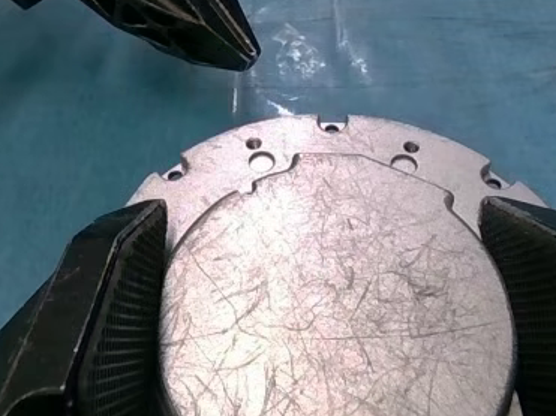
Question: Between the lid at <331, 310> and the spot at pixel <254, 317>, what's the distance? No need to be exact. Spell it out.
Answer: One centimetre.

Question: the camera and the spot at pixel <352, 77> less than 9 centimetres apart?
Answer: No.

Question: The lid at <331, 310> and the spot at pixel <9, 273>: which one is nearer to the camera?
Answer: The lid at <331, 310>.

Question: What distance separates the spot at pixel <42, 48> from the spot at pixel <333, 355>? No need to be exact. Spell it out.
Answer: Nineteen centimetres.

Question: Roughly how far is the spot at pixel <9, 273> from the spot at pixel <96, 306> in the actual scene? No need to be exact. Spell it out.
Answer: Eleven centimetres.

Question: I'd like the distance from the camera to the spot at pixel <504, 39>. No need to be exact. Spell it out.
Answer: Twenty centimetres.

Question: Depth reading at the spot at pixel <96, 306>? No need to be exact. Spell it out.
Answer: Seven centimetres.

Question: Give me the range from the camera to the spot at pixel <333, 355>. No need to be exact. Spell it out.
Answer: Eight centimetres.

